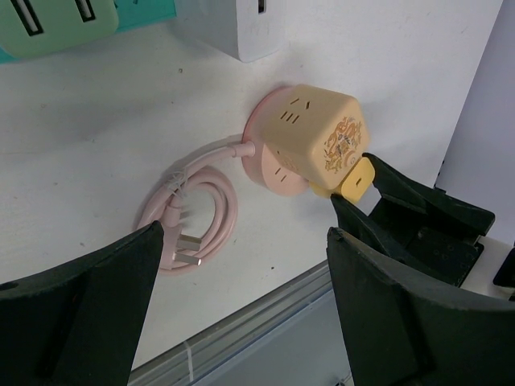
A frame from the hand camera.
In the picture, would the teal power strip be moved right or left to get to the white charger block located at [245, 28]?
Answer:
right
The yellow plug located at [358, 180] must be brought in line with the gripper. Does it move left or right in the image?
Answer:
left
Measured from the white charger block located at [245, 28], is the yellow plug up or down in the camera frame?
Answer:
down
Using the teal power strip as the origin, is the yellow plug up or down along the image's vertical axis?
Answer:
down
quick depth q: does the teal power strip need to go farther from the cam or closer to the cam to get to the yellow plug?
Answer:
farther
